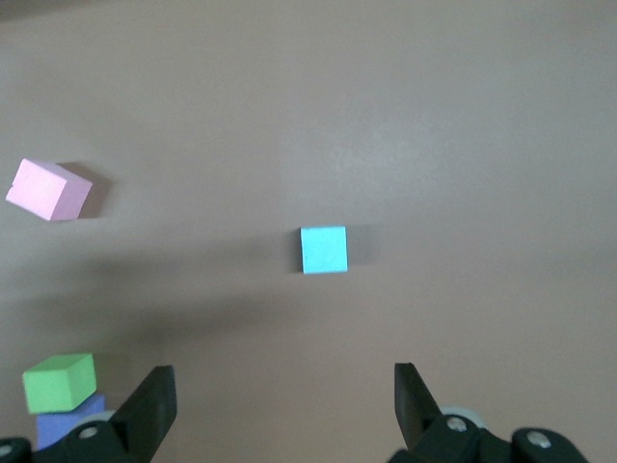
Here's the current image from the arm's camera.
Splitting the image down the middle, would the left piece hold less or more of the green block at x=56, y=385 than the right piece?
Answer:
more
To blur out the purple block at x=54, y=426 for privacy, which half of the image should I blur, right or left?
Answer:
left
To guard the green block at x=56, y=385 against a sideways collision with the light blue cube at x=324, y=243, on which side of the green block at x=56, y=385 should a bumper go, right or left?
Answer:
right
If you swept your eyes down from the top edge of the picture, which of the light blue cube at x=324, y=243 or the purple block at x=54, y=426 would you come to first?
Answer:
the light blue cube
The purple block at x=54, y=426 never gets reached by a sideways scan starting at the image centre if the scan goes which way, left or right?
Answer:
right
To push the light blue cube at x=324, y=243 toward the pink block at x=48, y=190, which side of the light blue cube at x=324, y=243 does my hand go on, left or right, from the camera's view?
Answer:
right
